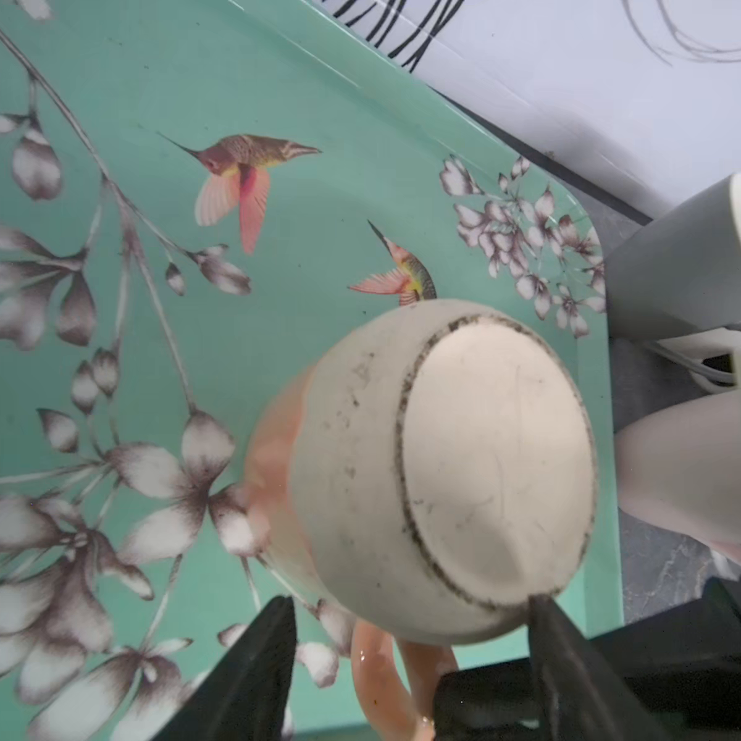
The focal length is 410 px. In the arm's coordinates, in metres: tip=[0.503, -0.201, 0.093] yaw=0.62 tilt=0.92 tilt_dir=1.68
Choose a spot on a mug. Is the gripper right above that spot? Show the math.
Mug: pixel (464, 461)
Where the gripper would land: (411, 609)
Gap right in the picture ~ 0.007 m
Gap up in the picture ~ 0.031 m
Picture right, in the arm's axes = (cos(yaw), sin(yaw)) = (cos(0.62), sin(0.62)) = (0.814, 0.581)
Picture up, in the arm's axes = (-sin(yaw), cos(yaw)) = (-0.581, 0.814)
Move = gap right * picture right + gap up * picture up = 0.007 * (0.814, 0.581) + 0.031 * (-0.581, 0.814) = (-0.012, 0.029) m
Target = tip + move = (0.503, -0.201) + (-0.012, 0.029) = (0.491, -0.172) m
Length of the move = sqrt((-0.012)**2 + 0.029**2) = 0.031 m
Lined up (within 0.02 m)? 0.031 >= 0.02, so no
